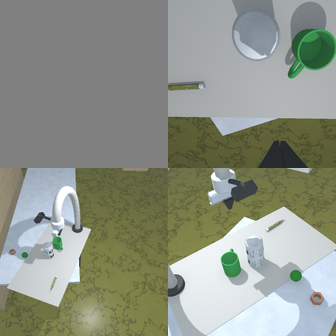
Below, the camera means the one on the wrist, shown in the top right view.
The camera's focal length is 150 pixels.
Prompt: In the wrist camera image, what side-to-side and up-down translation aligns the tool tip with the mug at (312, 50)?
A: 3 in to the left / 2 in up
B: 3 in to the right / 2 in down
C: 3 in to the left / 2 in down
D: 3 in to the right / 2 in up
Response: D

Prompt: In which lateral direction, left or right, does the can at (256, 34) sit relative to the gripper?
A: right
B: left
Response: B

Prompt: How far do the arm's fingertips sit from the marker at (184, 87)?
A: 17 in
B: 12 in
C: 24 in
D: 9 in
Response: B

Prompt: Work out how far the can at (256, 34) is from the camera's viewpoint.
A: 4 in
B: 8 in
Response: B

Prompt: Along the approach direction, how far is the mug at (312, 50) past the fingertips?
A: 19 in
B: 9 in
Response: B

